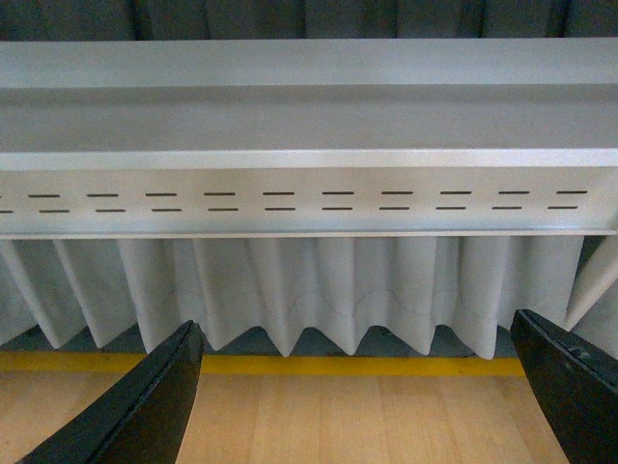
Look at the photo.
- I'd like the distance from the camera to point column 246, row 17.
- That's 53.6 centimeters.
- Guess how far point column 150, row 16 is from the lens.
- I'd estimate 54.0 centimeters.
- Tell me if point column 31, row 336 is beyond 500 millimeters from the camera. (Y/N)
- Y
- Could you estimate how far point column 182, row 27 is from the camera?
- The camera is 55.0 centimeters from point column 182, row 27.
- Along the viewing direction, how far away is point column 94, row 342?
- 79.7 centimeters or so.
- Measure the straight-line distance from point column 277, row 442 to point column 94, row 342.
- Approximately 43.8 centimeters.
